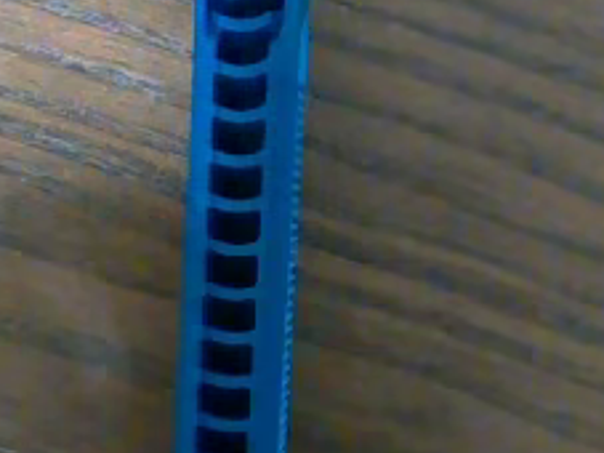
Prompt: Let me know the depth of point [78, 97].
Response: Approximately 95 millimeters.

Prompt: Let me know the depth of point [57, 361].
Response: Approximately 94 millimeters.

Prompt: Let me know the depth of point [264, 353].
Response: Approximately 86 millimeters.

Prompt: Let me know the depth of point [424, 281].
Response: Approximately 99 millimeters.

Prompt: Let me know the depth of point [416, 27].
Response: Approximately 100 millimeters.

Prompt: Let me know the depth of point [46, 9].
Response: Approximately 95 millimeters.

